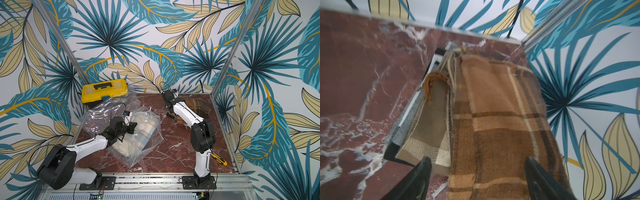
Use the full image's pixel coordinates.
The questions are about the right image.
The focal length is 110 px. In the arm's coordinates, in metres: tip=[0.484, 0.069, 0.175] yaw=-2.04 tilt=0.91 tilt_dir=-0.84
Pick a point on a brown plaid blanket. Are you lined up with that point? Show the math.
Brown plaid blanket: pixel (493, 120)
Spot straight below the gripper: (450, 153)
Offset right in the image ~ 0.071 m
Offset up in the image ~ 0.053 m
Image right, in the arm's axes = (cos(yaw), sin(yaw)) = (cos(-2.04), sin(-2.04)) = (-0.452, -0.892)
Image up, in the arm's axes = (-sin(yaw), cos(yaw)) = (0.892, -0.452)
Move = offset right * image right + offset up * image up = 0.071 * (-0.452, -0.892) + 0.053 * (0.892, -0.452) = (0.015, -0.087) m
Goal = tip + move = (0.484, 0.069) + (0.015, -0.087) = (0.499, -0.018) m
Length of the move = sqrt(0.015**2 + (-0.087)**2) = 0.088 m
Lined up (within 0.02 m)? 0.088 >= 0.02, so no
